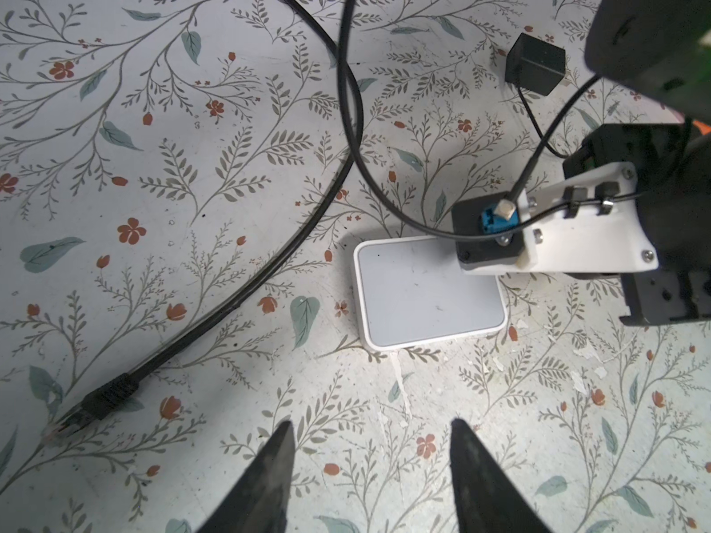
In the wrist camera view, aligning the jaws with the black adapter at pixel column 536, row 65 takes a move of 15.9 centimeters right and 12.0 centimeters up.
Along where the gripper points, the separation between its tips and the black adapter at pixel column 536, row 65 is 26.8 centimeters.
